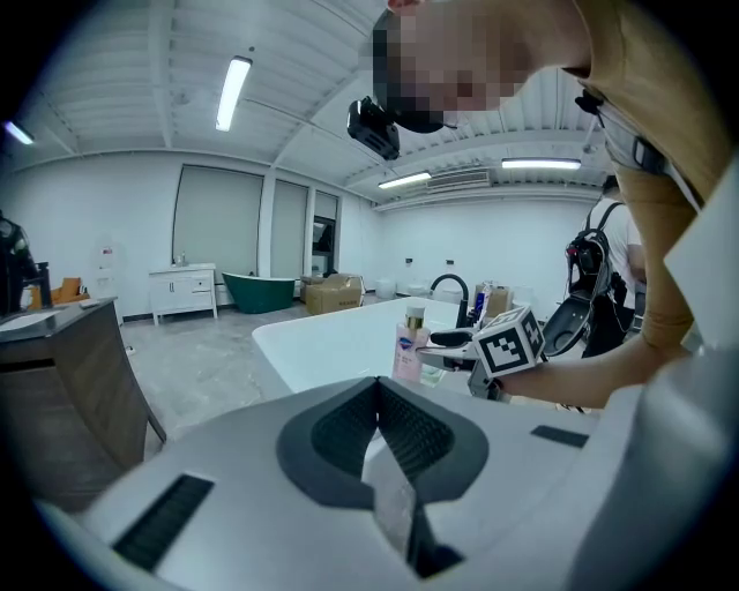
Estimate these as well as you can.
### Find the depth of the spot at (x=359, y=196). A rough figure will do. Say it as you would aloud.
Fourteen feet

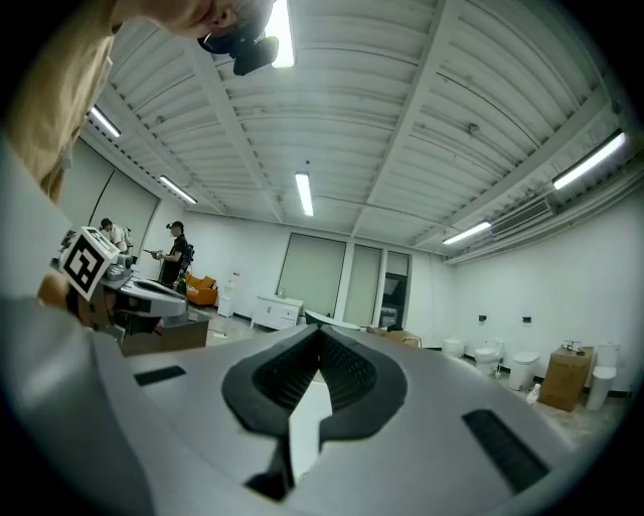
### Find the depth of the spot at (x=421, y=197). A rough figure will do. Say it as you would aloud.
Seven feet

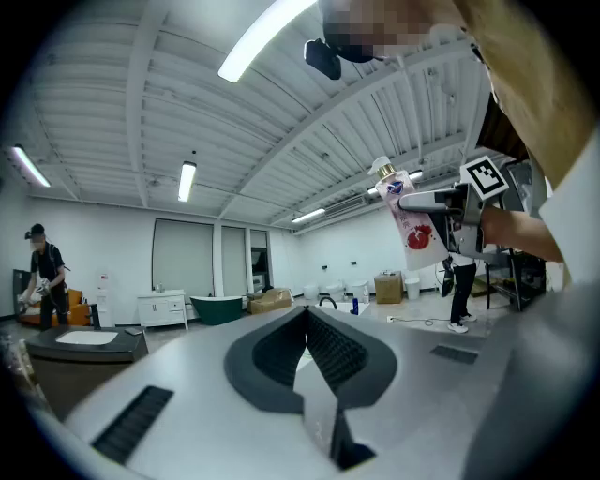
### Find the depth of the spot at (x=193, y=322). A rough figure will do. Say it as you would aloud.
Eight feet

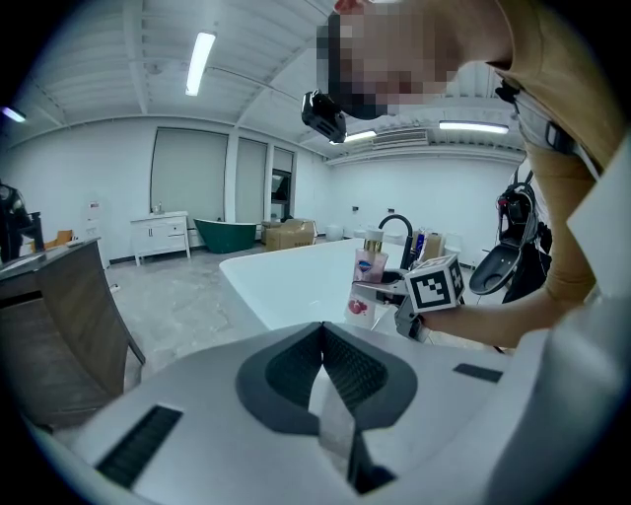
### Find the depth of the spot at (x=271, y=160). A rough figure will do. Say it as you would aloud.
Eleven feet

